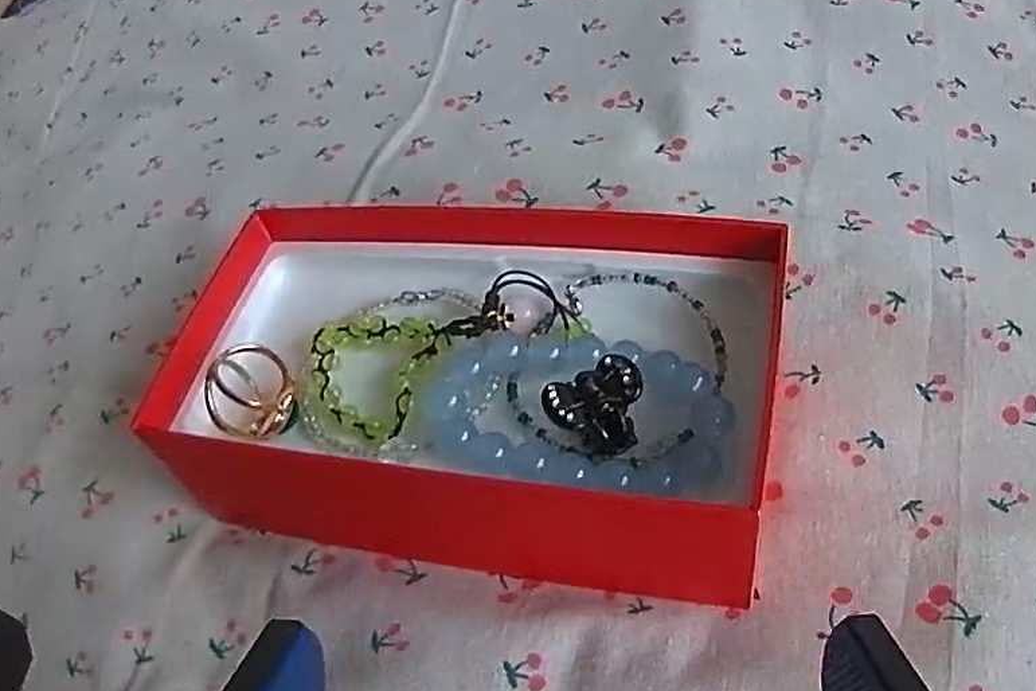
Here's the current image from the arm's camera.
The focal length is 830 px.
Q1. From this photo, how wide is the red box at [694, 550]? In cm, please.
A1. 10.7 centimeters

